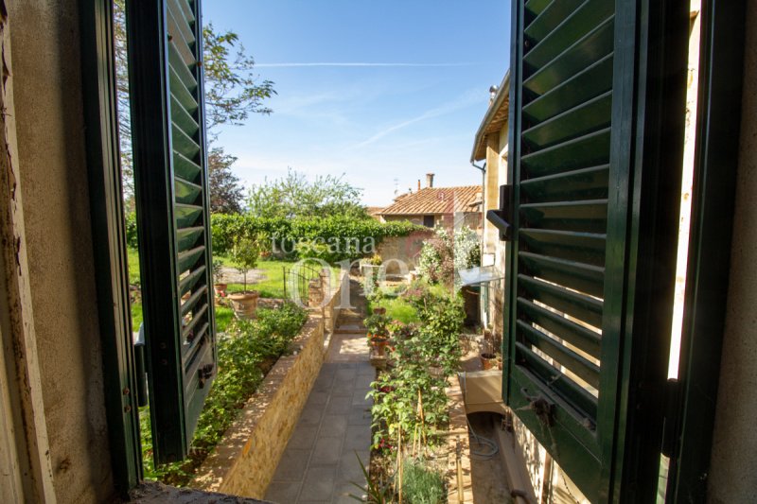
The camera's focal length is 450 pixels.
- From the camera, how far is point (14, 301) in metres?
- Point (14, 301) sits about 1.82 m away.
- What's the camera depth reading for the stone wall near (272, 411) in metres?
- Around 4.97 m.
- Which lies at the greater depth: point (82, 11) or point (489, 388)?
- Point (489, 388) is further away.
- need distance point (14, 301) to the stone wall near (272, 411)
[metres]
- Roughly 3.53 m.
- Point (420, 348) — depth in metres?
- About 5.79 m.
